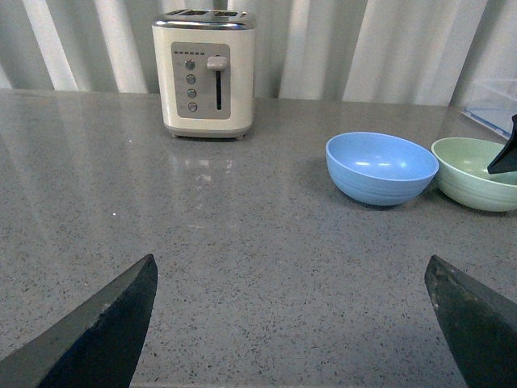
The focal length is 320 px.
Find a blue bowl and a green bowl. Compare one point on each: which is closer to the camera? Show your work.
Blue bowl: pixel (380, 169), depth ≈ 44.6 cm
Green bowl: pixel (464, 179), depth ≈ 36.5 cm
Comparison: 36.5 < 44.6
Closer to the camera: green bowl
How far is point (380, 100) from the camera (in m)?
0.800
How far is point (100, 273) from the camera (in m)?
0.288
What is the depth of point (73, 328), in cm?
6.7
